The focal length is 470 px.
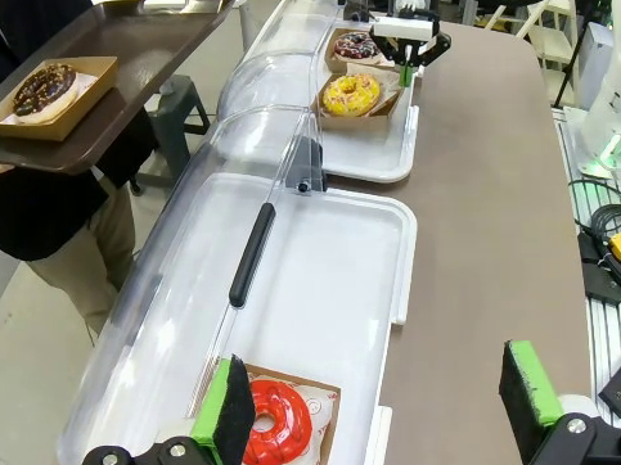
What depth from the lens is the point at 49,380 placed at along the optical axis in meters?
1.375

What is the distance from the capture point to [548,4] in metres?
1.561

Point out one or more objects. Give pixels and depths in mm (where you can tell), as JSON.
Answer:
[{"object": "raised clear lid", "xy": [297, 52]}, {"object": "red donut", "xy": [279, 425], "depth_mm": 432}]

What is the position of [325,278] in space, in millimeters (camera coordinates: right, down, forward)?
(19, 56, 569)

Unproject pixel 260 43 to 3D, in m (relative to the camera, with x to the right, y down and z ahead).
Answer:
(-0.077, -0.280, 0.652)

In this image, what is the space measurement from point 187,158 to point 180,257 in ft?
4.568

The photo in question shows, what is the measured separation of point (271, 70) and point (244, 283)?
34.1cm

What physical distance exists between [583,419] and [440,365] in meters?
0.437

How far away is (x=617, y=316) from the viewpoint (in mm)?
677

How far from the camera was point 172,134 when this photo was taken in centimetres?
158.9

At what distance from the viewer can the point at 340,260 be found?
584 millimetres

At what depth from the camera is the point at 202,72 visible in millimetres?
2331

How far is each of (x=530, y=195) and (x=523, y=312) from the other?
20.6 centimetres

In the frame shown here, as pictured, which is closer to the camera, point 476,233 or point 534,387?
point 534,387

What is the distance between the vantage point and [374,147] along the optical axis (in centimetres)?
70.3

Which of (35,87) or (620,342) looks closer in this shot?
(35,87)

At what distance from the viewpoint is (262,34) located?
675mm

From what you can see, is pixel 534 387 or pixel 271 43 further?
pixel 271 43
